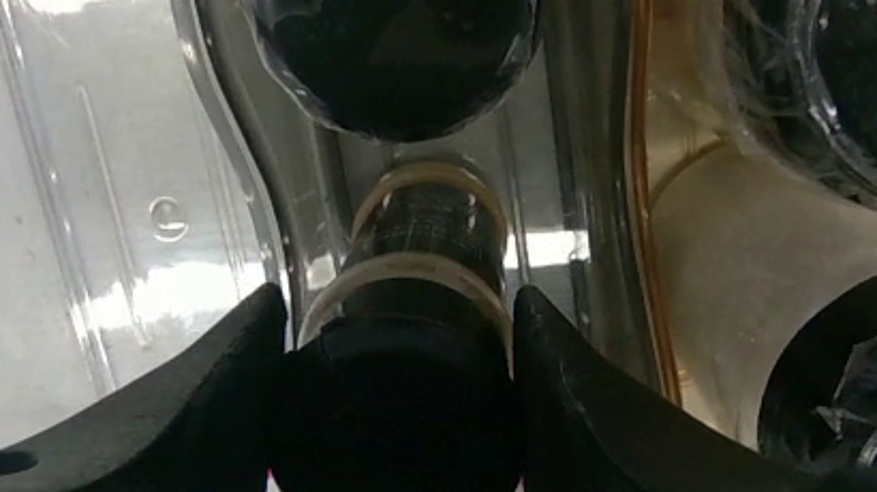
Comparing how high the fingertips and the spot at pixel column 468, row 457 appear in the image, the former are higher.
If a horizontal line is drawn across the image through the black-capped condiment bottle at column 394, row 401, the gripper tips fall above it.
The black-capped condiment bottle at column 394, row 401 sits 1.1 in from the gripper's fingertips.
